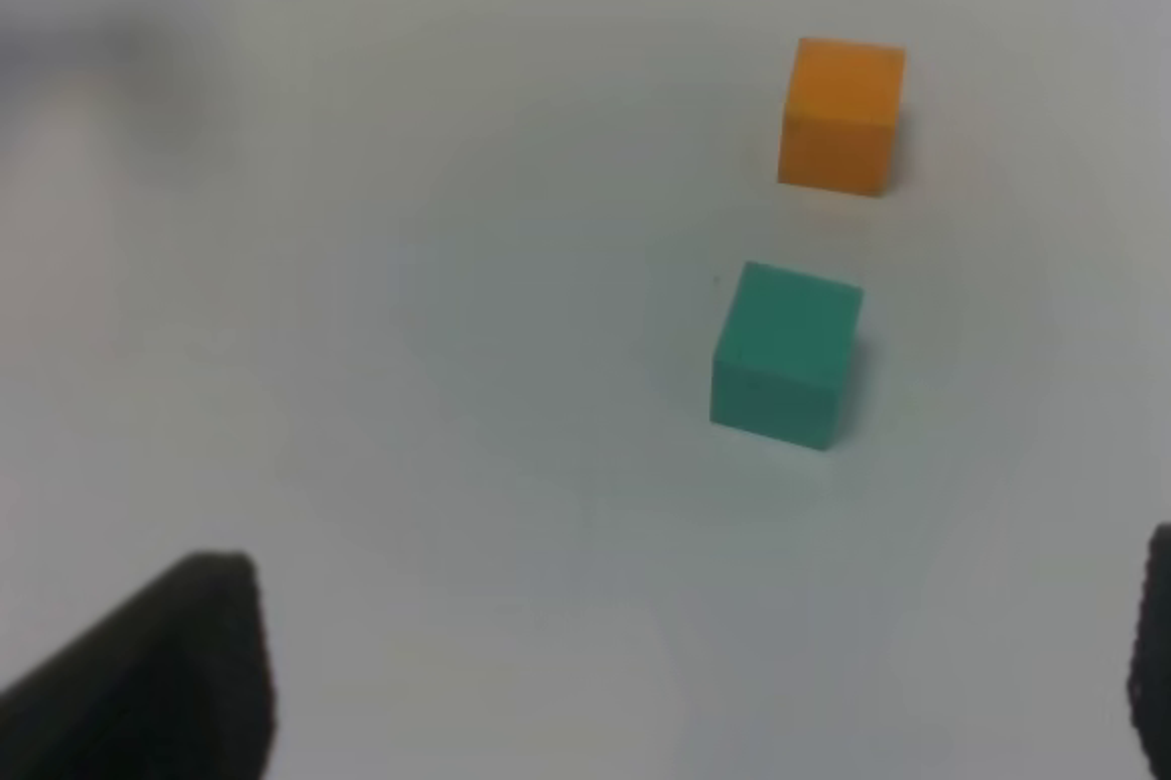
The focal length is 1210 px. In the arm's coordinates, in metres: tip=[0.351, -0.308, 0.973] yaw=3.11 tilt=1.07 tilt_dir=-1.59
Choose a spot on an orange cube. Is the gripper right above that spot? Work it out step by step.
Orange cube: at (843, 115)
Spot straight below the gripper: below the picture
Offset right in the picture ≈ 0.065 m
Offset up in the picture ≈ 0.276 m
Picture right, in the arm's axes = (cos(yaw), sin(yaw)) = (cos(3.11), sin(3.11)) = (-1.000, 0.032)
Picture up, in the arm's axes = (-sin(yaw), cos(yaw)) = (-0.032, -1.000)
Move = offset right * picture right + offset up * picture up = 0.065 * (-1.000, 0.032) + 0.276 * (-0.032, -1.000) = (-0.074, -0.274) m
New position = tip + move = (0.351, -0.308) + (-0.074, -0.274) = (0.277, -0.582) m
Distance to move = sqrt((-0.074)^2 + (-0.274)^2) = 0.284 m
Lined up (within 0.02 m)? 0.284 >= 0.02, so no
